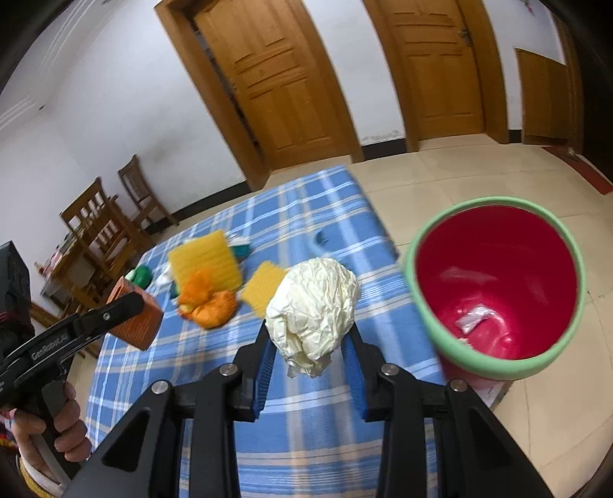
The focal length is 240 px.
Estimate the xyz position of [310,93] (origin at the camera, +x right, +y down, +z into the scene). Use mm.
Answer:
(25, -1362, 1489)

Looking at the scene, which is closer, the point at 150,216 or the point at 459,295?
the point at 459,295

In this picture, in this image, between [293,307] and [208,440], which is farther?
[293,307]

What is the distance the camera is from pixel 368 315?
200 mm

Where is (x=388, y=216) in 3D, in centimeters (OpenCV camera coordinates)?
(41.9, -25.5, 114.5)

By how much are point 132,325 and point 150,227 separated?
2.84m

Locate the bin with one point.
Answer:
[494,356]

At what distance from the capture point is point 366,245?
10.20 inches

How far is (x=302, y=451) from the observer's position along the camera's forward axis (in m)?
0.14

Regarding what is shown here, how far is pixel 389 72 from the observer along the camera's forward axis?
1.11 m

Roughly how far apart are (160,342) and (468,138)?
2322mm

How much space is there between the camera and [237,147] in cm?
168.1

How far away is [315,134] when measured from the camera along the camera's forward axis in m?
1.77

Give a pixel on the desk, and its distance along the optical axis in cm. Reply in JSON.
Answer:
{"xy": [306, 429], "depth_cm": 15.0}

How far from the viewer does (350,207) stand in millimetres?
323

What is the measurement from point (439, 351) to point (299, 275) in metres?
0.17

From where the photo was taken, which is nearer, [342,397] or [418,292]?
[342,397]

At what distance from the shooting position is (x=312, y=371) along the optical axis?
111 millimetres

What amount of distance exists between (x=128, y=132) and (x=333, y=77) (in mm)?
1919

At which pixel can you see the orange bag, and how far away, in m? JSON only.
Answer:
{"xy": [208, 306], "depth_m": 0.253}

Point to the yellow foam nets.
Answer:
[207, 260]
